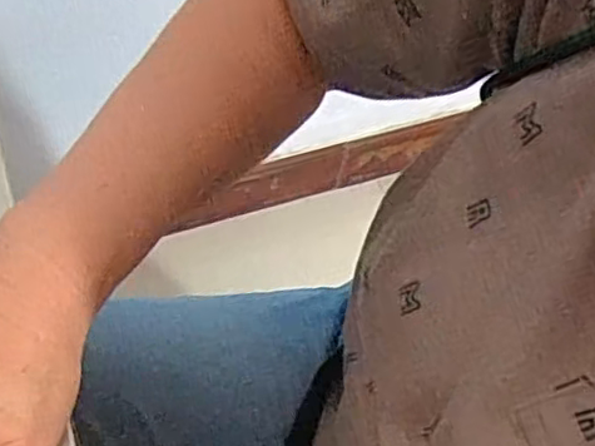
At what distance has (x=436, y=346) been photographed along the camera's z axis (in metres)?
0.280

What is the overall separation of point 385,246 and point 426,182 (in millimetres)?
32

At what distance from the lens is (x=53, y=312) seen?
0.276m

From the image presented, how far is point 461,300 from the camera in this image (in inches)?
10.95

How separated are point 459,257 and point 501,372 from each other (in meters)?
0.048

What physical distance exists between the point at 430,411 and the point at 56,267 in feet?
0.478

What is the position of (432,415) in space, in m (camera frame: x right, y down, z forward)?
(0.047, 0.068, 0.275)

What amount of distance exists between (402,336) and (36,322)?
0.137 metres

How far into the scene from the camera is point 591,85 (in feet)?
0.779

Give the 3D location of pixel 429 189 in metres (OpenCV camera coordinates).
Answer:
(0.051, -0.013, 0.309)

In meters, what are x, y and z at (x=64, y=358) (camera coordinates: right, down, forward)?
(-0.086, 0.050, 0.275)

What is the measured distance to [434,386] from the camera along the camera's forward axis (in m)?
0.276

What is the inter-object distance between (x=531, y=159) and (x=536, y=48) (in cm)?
4.2

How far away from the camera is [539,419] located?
0.242m

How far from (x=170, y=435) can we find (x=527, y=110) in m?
0.296

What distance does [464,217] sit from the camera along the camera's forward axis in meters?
0.288

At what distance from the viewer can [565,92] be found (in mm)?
247

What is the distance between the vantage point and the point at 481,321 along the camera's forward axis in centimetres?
26.6
